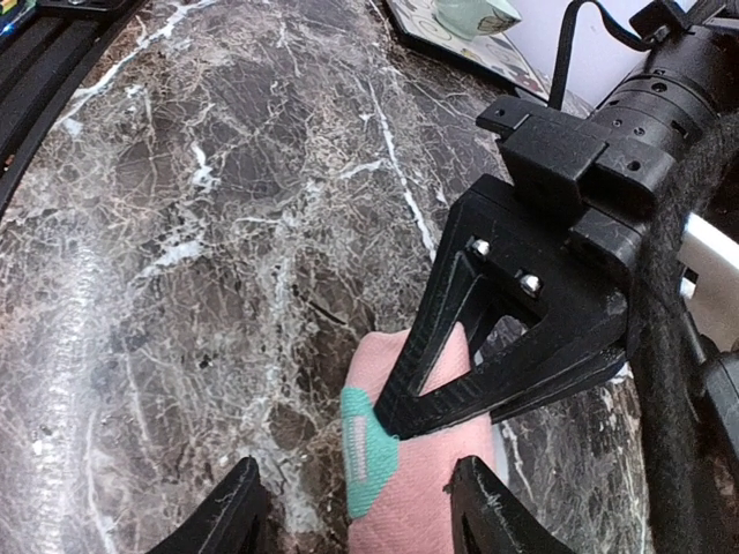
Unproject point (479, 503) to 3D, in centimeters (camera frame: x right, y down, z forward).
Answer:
(2.6, 4.9, 7.4)

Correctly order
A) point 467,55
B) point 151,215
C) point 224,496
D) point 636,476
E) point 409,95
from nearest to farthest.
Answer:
point 224,496 → point 151,215 → point 636,476 → point 409,95 → point 467,55

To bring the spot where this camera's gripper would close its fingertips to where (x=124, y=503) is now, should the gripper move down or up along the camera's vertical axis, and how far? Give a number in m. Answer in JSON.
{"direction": "down", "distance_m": 0.019}

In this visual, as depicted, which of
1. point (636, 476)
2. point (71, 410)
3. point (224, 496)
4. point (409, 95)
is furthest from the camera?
point (409, 95)

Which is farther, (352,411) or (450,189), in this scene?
(450,189)

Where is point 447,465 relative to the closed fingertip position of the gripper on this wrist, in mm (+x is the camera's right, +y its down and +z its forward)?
(24, 0, 6)

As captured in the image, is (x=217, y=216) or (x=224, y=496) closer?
(x=224, y=496)

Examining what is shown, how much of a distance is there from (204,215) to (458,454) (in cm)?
13.3

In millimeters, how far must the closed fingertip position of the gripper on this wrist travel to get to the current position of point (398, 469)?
14

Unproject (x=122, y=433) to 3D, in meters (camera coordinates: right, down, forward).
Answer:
(-0.076, 0.050, 0.106)

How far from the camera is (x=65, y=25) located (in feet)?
0.577

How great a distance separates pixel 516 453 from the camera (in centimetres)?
16.4

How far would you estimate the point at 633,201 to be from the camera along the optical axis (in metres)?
0.076

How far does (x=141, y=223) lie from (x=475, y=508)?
0.152 meters

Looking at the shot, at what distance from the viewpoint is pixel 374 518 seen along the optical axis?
3.80 inches

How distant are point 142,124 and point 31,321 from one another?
0.110 metres

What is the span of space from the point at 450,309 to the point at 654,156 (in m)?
0.072

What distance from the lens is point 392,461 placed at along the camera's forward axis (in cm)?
10.4

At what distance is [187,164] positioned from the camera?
0.547 feet

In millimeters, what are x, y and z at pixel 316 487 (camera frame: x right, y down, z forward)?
(-14, 73, 124)

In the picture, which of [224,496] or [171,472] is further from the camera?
[171,472]

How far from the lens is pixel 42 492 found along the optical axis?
0.083 metres

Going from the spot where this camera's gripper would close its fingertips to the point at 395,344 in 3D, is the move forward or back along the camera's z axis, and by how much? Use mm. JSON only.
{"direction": "forward", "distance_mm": 40}

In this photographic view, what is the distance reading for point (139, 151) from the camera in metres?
0.158

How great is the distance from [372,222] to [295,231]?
0.043 m

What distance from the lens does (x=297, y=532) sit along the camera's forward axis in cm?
11.3

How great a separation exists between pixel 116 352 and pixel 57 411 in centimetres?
3.0
